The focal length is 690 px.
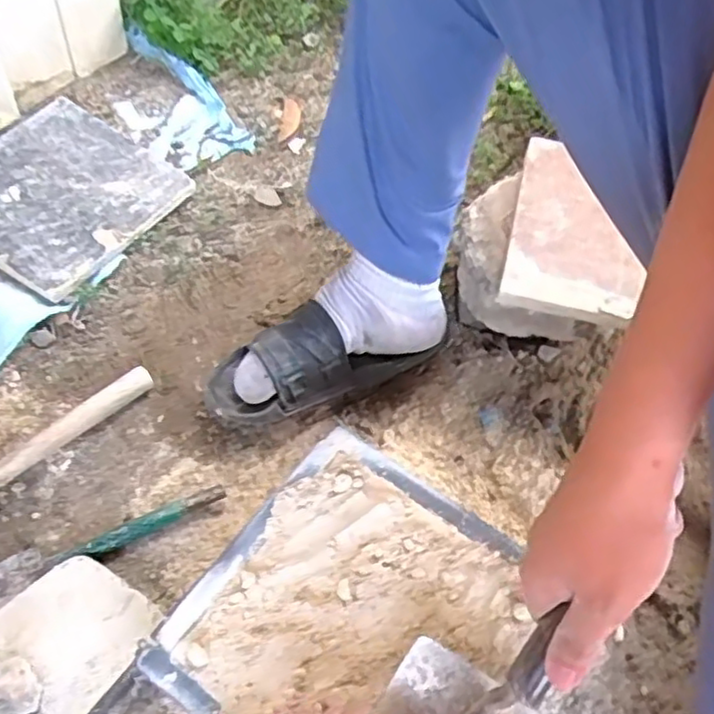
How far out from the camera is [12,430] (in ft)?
2.248

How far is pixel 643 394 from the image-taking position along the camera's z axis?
13.23 inches

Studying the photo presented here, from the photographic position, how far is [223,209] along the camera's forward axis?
90.5 cm

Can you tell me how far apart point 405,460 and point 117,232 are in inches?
17.33

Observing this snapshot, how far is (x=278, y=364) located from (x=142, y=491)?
18.0 centimetres

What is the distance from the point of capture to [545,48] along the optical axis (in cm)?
50.5

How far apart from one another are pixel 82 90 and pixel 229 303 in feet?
1.321

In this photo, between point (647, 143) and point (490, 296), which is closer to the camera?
point (647, 143)

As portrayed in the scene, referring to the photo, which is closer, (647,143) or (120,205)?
(647,143)

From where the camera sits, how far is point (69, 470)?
0.665 meters

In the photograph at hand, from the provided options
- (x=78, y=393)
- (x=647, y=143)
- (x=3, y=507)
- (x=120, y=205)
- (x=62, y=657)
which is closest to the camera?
(x=647, y=143)

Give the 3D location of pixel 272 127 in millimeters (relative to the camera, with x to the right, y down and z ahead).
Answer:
(-122, -328, 1009)

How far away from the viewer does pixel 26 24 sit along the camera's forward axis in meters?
0.867

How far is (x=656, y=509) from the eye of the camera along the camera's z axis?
0.335 meters

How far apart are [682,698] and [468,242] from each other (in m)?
0.484

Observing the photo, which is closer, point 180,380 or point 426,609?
point 426,609

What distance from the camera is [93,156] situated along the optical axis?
34.86 inches

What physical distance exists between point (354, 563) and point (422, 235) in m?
0.324

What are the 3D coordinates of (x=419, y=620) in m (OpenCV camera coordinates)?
(0.045, 0.189, 0.484)

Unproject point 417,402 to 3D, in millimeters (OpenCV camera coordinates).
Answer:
(65, 49, 741)

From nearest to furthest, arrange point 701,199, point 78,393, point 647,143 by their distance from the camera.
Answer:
point 701,199
point 647,143
point 78,393

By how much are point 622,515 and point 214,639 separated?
0.954 feet

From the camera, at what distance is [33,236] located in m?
0.800
